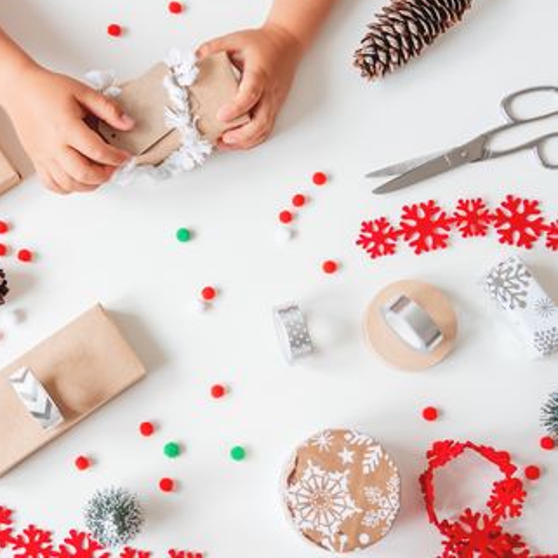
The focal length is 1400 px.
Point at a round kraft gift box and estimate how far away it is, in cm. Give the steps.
Position in the image: (395, 341)
Endpoints: (364, 336), (456, 315)
Size in the image = √((456 − 364)² + (336 − 315)²) = 94 px
True size ≈ 6.9 cm
Depth = focal length × true size / size in the image = 1400 × 6.9 / 94 = 102.8 cm
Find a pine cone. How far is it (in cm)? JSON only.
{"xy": [414, 19], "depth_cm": 101.9}
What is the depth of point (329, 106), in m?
1.045
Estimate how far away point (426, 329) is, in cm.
99.1
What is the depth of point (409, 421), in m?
1.024
